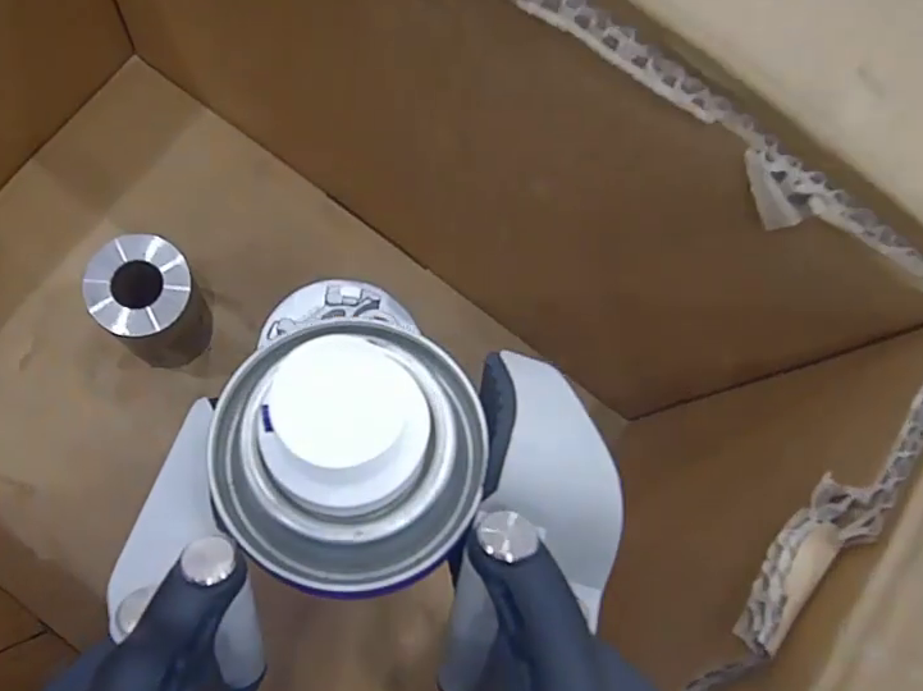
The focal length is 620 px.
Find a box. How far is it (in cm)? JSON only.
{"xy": [709, 59], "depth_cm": 12.5}
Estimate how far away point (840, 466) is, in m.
0.135
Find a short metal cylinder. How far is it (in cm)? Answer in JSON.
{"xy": [141, 289], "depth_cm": 22.2}
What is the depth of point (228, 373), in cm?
25.9
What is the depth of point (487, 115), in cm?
17.7
